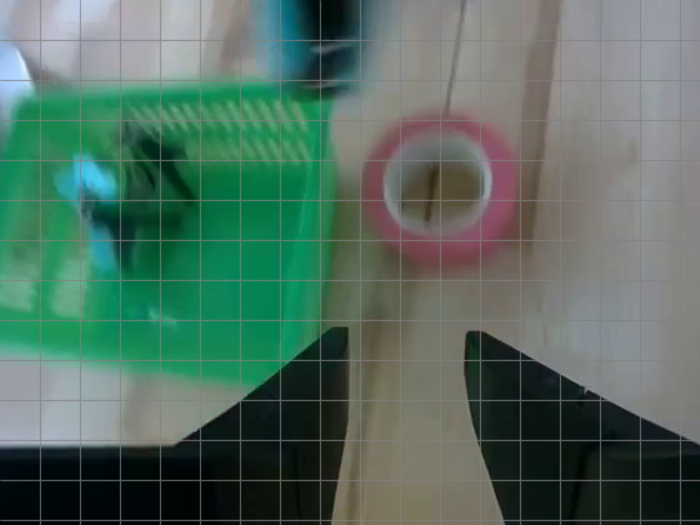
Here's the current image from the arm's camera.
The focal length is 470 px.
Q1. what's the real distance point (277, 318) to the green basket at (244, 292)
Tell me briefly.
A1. Close to 2.2 centimetres.

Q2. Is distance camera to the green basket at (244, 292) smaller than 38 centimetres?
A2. yes

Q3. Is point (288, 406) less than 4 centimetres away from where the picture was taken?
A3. no

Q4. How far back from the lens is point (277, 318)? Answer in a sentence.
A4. I'd estimate 21.6 centimetres.

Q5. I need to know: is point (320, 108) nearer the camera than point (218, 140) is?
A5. yes

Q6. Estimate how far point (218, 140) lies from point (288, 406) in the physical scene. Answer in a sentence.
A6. They're about 17.3 centimetres apart.

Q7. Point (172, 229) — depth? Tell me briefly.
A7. 24.1 centimetres.

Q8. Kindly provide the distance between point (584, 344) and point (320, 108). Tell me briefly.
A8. Somewhere around 13.4 centimetres.

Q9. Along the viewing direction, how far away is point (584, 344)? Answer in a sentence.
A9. It's about 17.9 centimetres away.

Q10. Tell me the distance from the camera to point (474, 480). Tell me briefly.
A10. Depth: 17.9 centimetres.

